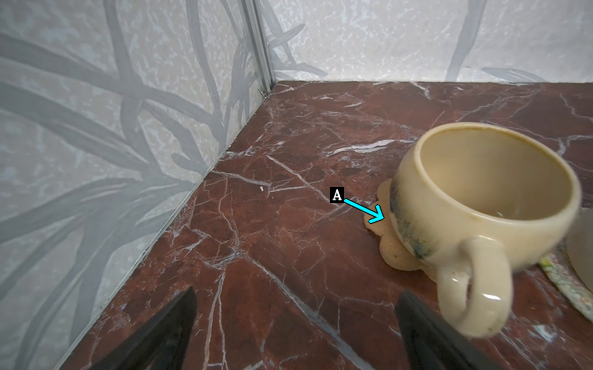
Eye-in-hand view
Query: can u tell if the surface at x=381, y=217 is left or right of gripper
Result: right
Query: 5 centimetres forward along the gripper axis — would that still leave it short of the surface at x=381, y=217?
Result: Yes
